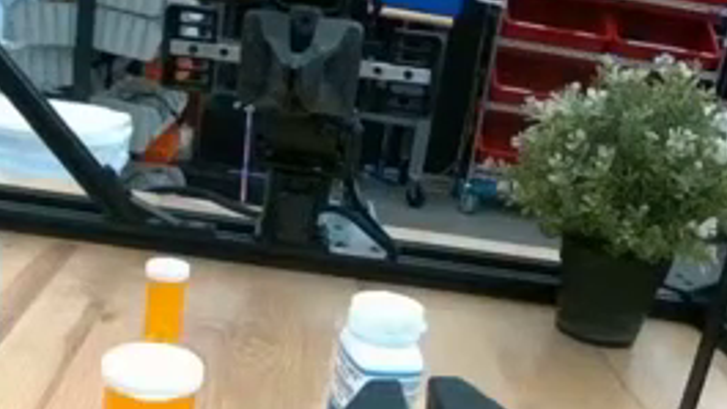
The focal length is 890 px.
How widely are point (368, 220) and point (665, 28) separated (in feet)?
13.247

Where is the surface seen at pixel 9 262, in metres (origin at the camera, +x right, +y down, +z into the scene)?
(-0.272, 0.044, 0.668)

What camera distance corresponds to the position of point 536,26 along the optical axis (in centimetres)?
444.1

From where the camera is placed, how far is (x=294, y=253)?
75.7cm

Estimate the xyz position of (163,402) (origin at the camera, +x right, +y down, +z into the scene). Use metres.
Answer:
(-0.087, 0.086, 0.377)

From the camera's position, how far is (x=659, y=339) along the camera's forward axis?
73.8 centimetres

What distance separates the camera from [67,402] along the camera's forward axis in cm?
47.4

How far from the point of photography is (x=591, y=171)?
626 millimetres

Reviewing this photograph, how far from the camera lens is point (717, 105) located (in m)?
0.649

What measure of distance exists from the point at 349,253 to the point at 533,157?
0.187 metres

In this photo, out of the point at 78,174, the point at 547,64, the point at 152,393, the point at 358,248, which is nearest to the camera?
the point at 152,393

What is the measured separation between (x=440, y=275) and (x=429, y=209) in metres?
3.713

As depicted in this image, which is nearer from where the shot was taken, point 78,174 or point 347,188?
point 78,174

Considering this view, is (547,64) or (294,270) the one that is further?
(547,64)

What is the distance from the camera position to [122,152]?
97.48 inches

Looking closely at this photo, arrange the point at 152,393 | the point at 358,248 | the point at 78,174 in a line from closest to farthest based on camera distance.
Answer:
the point at 152,393 < the point at 78,174 < the point at 358,248

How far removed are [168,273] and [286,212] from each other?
232 millimetres

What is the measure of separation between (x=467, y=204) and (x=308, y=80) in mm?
4165

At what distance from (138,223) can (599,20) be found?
4055 mm

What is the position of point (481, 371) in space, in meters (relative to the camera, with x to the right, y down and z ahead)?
(0.081, 0.116, 0.612)

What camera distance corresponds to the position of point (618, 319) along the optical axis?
0.688 meters

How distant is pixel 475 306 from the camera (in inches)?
29.40
